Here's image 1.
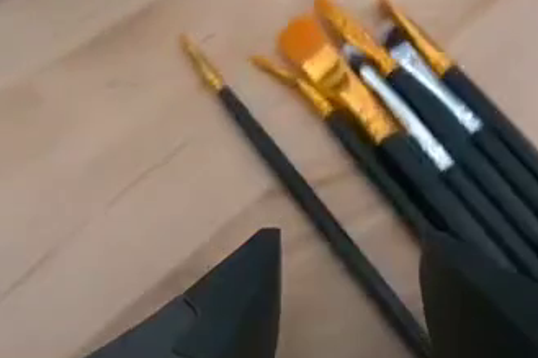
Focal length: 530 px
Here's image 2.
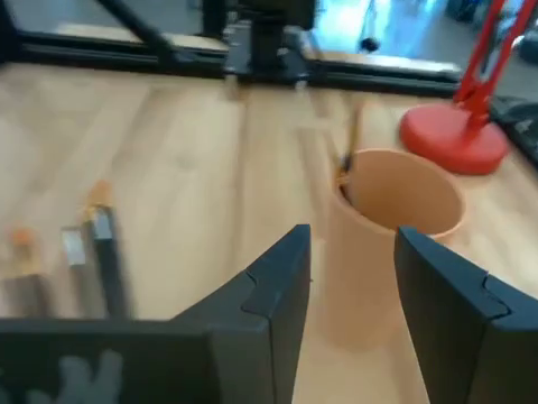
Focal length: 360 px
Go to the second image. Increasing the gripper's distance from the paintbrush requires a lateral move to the right.
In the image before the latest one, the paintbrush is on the right.
